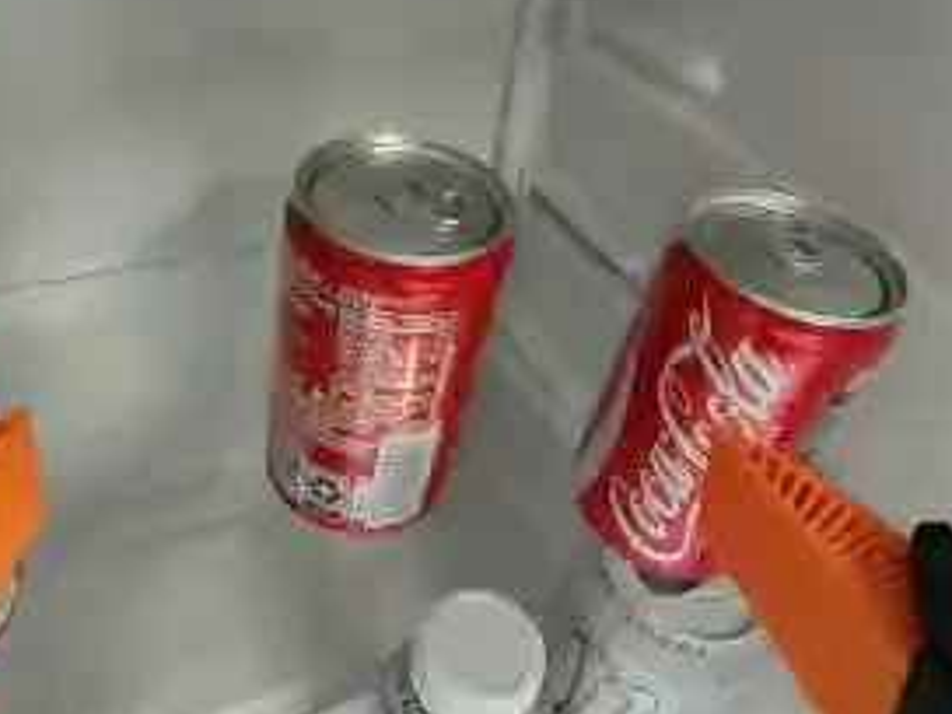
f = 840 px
Which way, right or left in the camera's view, would the red can at <379, 334> move if kicked on the side turned toward the pale can at <628, 708>?
Answer:
left
Would a camera move just long enough to touch the red can at <379, 334> be too short to touch the pale can at <628, 708>?
Answer:
yes
To push the pale can at <628, 708> toward the red can at <379, 334>, which side of the pale can at <628, 708> does my hand go on, right or left, from the camera's view?
Answer:
right
Trimming the picture strip by strip from its top, does the pale can at <628, 708> survive longer than the red can at <379, 334>?
Answer:
yes
A rope from the camera is just long enough to reach the pale can at <628, 708>. Would it reach the red can at <379, 334> too?
Answer:
yes
If you convert top-origin pixel y to y-up coordinates using y' = height - y, which has the larger y', the pale can at <628, 708> or the red can at <379, 334>?
Answer:
the red can
